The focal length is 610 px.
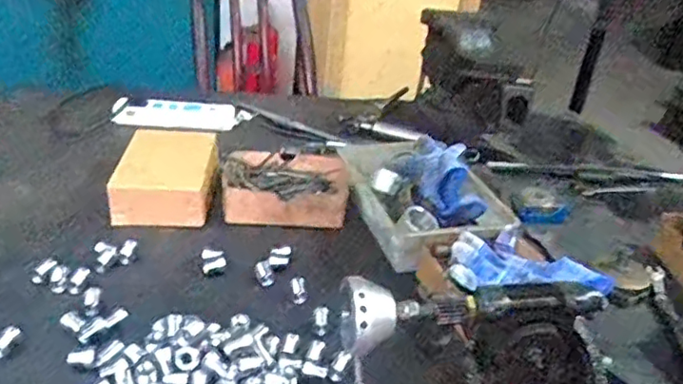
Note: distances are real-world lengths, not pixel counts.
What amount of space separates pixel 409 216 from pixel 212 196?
26.4cm

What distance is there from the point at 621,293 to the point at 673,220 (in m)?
0.194

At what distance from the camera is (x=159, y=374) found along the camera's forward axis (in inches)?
21.60

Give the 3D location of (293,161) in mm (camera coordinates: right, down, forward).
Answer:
(-72, -46, 908)

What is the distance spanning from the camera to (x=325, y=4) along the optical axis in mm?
2342

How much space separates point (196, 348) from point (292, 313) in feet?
0.445

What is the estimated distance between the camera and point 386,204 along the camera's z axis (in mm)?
841

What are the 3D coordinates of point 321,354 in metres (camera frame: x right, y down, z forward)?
(-0.019, 0.159, 0.594)

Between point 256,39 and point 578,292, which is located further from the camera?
point 256,39

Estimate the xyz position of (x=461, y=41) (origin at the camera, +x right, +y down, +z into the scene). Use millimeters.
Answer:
(241, -302, 1219)

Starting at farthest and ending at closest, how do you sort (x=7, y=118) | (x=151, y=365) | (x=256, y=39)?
(x=256, y=39) → (x=7, y=118) → (x=151, y=365)

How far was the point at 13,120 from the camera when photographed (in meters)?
1.008

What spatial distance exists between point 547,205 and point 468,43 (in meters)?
0.447

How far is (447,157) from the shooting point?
0.816 m

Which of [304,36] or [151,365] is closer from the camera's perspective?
[151,365]

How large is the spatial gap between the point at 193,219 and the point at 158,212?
4.6 cm

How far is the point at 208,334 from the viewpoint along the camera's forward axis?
0.583 metres

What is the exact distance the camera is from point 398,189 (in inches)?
32.67

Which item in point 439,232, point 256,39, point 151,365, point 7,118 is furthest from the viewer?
point 256,39

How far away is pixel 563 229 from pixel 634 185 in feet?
0.748

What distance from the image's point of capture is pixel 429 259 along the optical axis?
0.720 metres

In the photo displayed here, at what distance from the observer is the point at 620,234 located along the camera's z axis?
95.0 cm

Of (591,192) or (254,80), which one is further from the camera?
(254,80)
